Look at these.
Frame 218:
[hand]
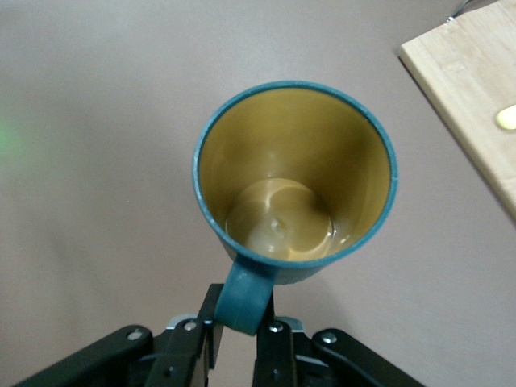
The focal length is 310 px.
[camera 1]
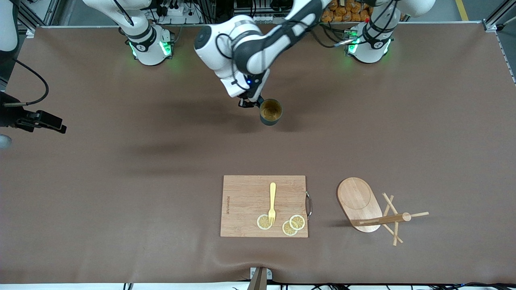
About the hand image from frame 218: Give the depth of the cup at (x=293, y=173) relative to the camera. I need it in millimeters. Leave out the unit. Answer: 177
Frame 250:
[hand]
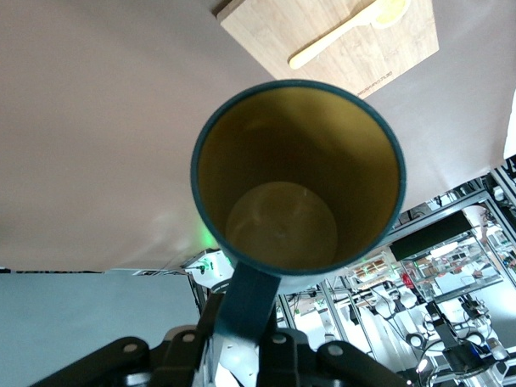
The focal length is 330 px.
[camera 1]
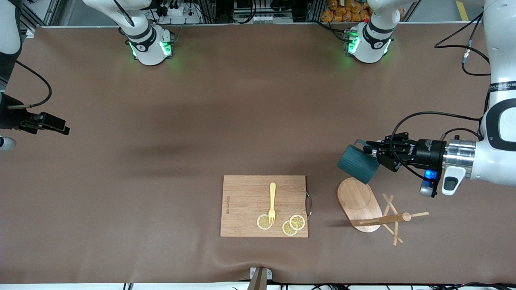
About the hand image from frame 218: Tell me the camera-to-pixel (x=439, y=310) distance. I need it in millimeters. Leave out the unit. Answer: 296
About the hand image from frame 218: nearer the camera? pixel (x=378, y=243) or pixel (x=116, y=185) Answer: pixel (x=378, y=243)
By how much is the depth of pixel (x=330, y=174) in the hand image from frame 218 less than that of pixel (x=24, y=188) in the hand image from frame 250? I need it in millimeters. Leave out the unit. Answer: 415
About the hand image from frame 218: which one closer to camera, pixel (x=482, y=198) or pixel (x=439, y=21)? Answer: pixel (x=482, y=198)
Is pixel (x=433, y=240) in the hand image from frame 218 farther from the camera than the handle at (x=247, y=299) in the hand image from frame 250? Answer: yep
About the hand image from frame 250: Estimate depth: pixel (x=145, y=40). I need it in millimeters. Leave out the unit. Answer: 408
